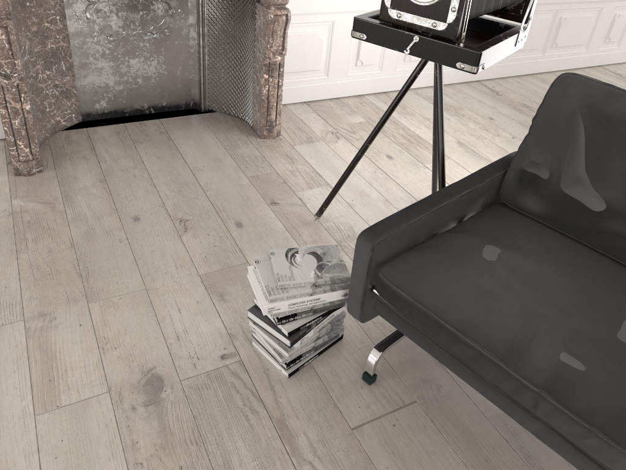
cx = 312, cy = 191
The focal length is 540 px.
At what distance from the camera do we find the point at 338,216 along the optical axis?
106 inches

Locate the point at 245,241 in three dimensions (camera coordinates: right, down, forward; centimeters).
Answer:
(-31, 23, 245)

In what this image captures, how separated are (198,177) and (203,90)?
851mm

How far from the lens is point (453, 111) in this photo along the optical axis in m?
3.96

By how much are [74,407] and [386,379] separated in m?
1.01

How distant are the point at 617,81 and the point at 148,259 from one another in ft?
14.9

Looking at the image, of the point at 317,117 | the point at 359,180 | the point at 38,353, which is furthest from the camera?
the point at 317,117

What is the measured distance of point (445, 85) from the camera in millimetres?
4402

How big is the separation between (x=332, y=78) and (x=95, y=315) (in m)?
2.45

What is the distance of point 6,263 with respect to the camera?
86.4 inches

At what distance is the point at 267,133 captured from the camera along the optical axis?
130 inches

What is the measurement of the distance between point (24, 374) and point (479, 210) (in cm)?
167

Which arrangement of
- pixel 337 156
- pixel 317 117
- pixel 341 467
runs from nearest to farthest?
1. pixel 341 467
2. pixel 337 156
3. pixel 317 117

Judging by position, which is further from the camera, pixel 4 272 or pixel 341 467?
pixel 4 272

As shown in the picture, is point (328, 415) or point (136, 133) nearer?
point (328, 415)

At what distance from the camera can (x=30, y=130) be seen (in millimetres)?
2661

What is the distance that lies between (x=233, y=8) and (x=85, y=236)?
63.0 inches

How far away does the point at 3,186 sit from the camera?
2644mm

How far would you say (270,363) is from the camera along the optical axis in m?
1.89

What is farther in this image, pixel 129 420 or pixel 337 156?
pixel 337 156

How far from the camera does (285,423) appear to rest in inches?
66.9

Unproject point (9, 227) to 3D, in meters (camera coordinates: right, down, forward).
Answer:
(-1.34, 0.16, 2.39)

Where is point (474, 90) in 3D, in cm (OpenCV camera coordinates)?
(131, -82, 438)
